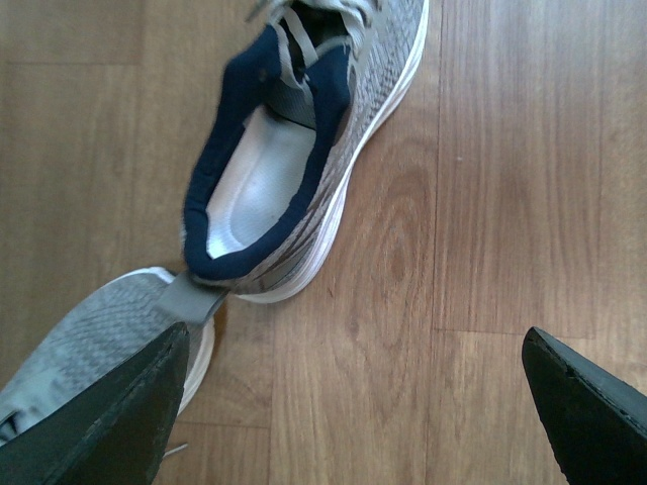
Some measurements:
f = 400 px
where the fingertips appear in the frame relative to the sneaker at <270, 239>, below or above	below
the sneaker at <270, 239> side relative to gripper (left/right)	left
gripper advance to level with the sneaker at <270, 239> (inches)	3
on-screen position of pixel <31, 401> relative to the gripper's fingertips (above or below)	below
